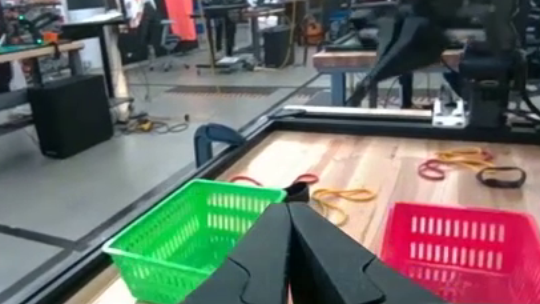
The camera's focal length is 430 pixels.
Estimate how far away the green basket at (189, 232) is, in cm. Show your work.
True size ≈ 15.5 cm
Opposite edges: (127, 286), (245, 184)
Size in the image = √((245 - 127)² + (286 - 184)²) = 156 px
Depth = focal length × true size / size in the image = 430 × 15.5 / 156 = 42.7 cm
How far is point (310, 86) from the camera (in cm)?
497.6
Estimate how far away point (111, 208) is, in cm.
256.0
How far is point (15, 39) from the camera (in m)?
3.68
